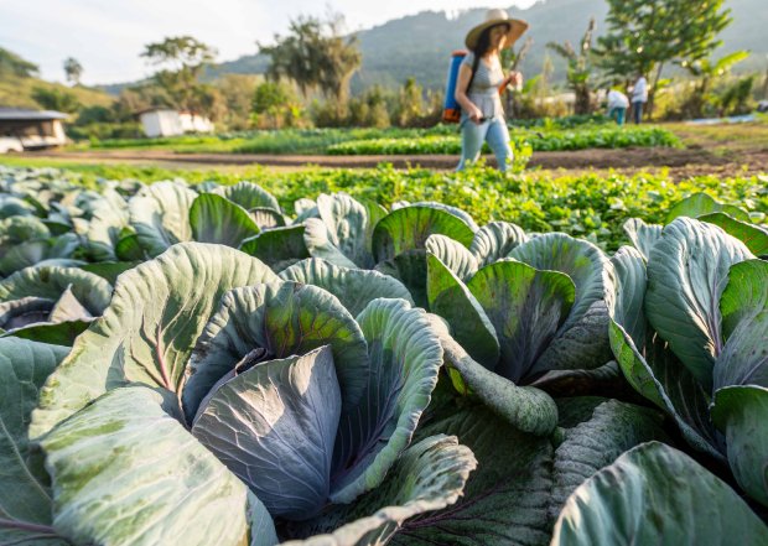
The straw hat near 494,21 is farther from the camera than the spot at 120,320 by 235.1cm.
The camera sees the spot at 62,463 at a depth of 89.9cm.
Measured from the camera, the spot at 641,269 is 113.0cm away.
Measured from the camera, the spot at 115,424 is 93.1cm away.
